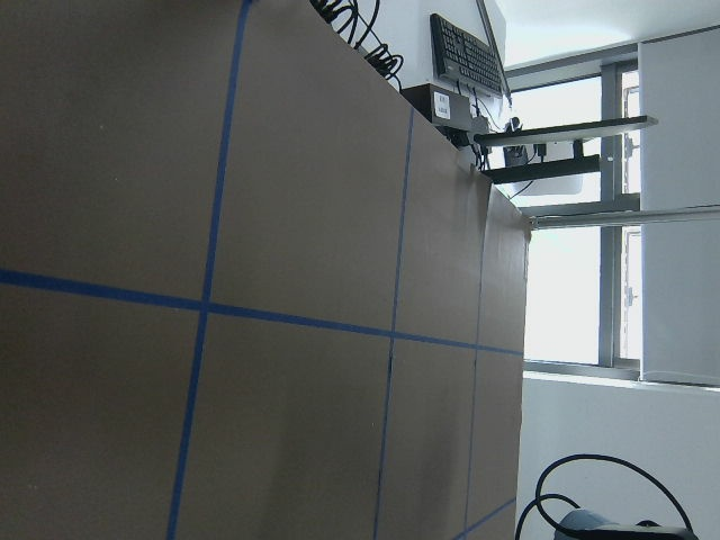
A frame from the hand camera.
Query: How far into the scene is pixel 136,303, counting from the camera? [inches] Tell me briefly.
Result: About 18.6 inches from the camera.
Query: What's the depth of pixel 92,372 in this frame? [inches] Tell me briefly.
Result: Approximately 17.3 inches.
Query: Taking depth into account, what's the distance between pixel 443,429 and pixel 136,303? [inches] Tell me briefly.
Result: My estimate is 26.6 inches.
Query: Range to pixel 299,250? [inches] Tell me briefly.
Result: 25.9 inches.
